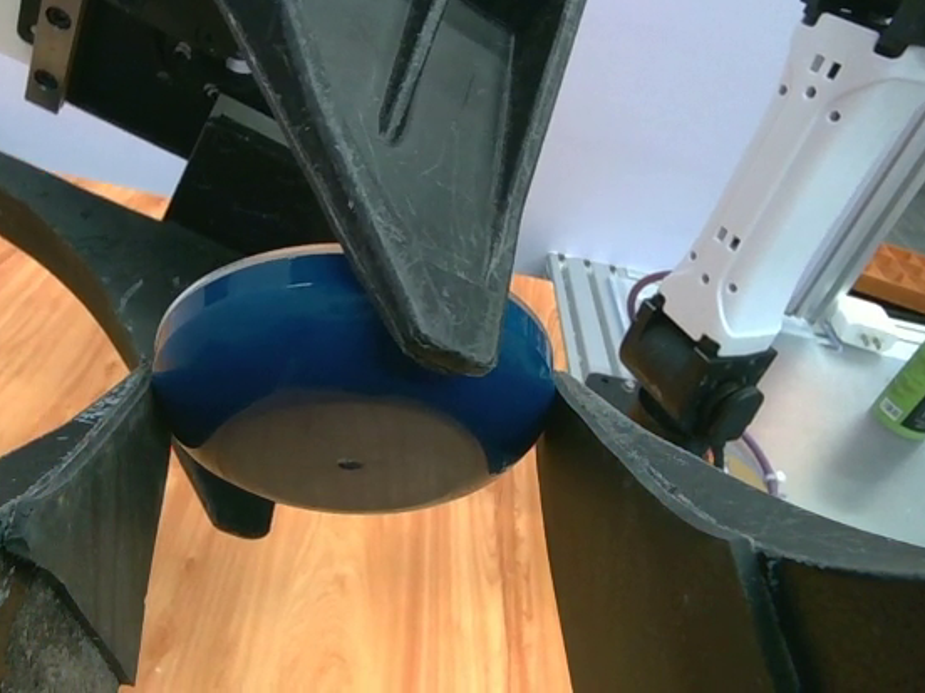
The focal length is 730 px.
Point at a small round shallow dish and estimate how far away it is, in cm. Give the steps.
Pixel: (310, 415)
Edge pixels: (160, 329), (534, 442)
Span in pixels = sqrt((534 - 160)^2 + (442 - 329)^2) = 391 px
True span: about 6.6 cm
Distance from the camera = focal length * true span / span in pixels = 730 * 6.6 / 391 = 12.3 cm
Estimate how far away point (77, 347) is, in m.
0.558
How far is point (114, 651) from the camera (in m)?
0.101
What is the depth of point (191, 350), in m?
0.116
